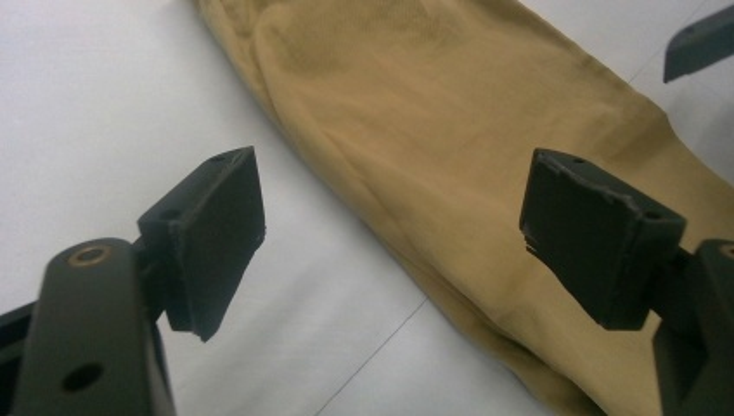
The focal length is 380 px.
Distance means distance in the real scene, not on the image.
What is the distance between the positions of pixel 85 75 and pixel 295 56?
0.10 meters

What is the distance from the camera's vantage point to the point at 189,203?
0.08 m

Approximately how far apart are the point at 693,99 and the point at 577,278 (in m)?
0.24

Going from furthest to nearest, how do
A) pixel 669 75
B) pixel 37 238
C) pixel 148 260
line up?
pixel 669 75, pixel 37 238, pixel 148 260

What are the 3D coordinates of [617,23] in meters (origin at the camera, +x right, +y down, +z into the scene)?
(0.176, -0.130, 0.262)

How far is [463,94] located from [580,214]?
0.12m

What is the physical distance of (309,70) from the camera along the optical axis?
172 millimetres

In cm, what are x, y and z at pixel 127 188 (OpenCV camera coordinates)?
(-10.3, -0.9, 16.1)

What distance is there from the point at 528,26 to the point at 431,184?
12.7cm

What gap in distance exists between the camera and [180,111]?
181 millimetres

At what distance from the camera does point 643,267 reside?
7.2 cm

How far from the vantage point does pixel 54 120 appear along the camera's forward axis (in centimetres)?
16.9

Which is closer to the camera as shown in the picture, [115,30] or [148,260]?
[148,260]

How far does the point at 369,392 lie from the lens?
141 millimetres

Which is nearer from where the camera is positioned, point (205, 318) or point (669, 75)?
point (205, 318)

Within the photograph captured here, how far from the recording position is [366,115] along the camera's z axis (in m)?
0.17

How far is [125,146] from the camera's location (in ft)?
0.55

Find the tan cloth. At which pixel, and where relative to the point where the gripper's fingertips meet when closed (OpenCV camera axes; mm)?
[450,130], offset (35, -32, 72)
